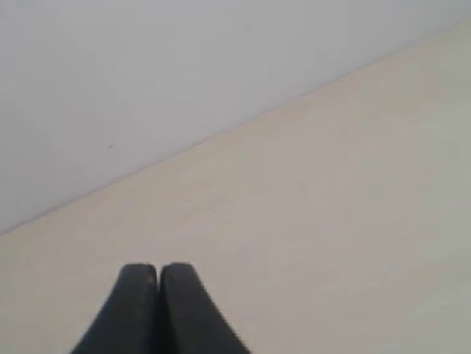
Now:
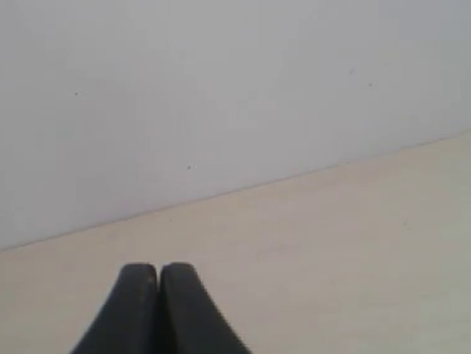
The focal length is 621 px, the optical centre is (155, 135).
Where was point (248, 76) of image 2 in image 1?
[144, 52]
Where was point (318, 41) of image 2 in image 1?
[204, 6]
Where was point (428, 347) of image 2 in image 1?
[342, 270]
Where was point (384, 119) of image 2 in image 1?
[280, 70]
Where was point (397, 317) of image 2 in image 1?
[312, 250]
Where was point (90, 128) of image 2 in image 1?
[0, 131]
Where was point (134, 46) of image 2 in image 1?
[27, 41]
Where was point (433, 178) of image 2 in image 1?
[332, 117]
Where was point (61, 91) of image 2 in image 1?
out of view
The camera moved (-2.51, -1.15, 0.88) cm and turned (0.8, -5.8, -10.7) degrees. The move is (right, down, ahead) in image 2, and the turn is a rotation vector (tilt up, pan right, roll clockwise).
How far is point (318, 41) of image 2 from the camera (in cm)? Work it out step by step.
Same point in image 1: (204, 6)
Lens distortion: small
With the camera's turn undone = (204, 6) rotated by (-0.8, 5.8, 10.7) degrees = (290, 30)
Shift in x = 290 - 318 = -28 px
Pixels from centre = 290 - 155 = 135 px
Depth = (focal length * move right - pixels from centre * move ahead) / shift = (621 * (-2.51) - 135 * 0.88) / (-28) = (-1558.71 - 118.8) / (-28) = -1677.51 / (-28) = 59.9 cm
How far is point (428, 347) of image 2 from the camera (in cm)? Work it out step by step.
Same point in image 1: (342, 270)
Lens distortion: small
With the camera's turn undone = (342, 270) rotated by (-0.8, 5.8, 10.7) degrees = (383, 324)
Shift in x = 383 - 428 = -45 px
Pixels from centre = 383 - 155 = 228 px
Depth = (focal length * move right - pixels from centre * move ahead) / shift = (621 * (-2.51) - 228 * 0.88) / (-45) = (-1558.71 - 200.64) / (-45) = -1759.35 / (-45) = 39.1 cm
